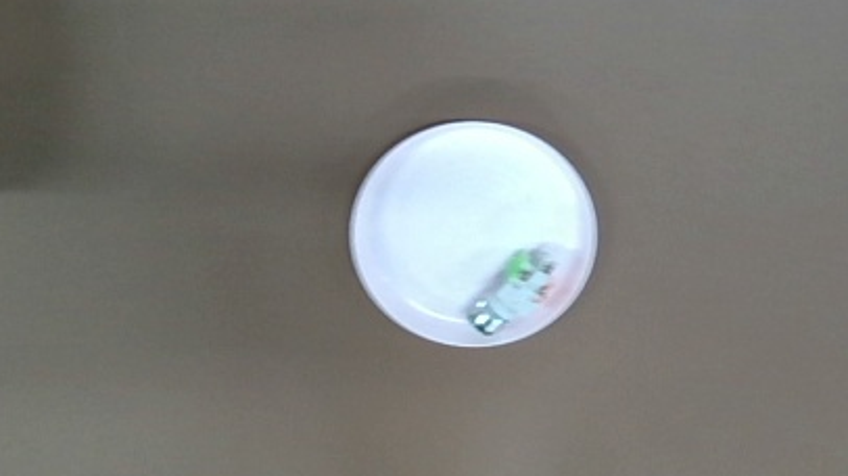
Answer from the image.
<question>is the plate at (460,197) thinner than 10 centimetres across
(Y/N)</question>
<answer>N</answer>
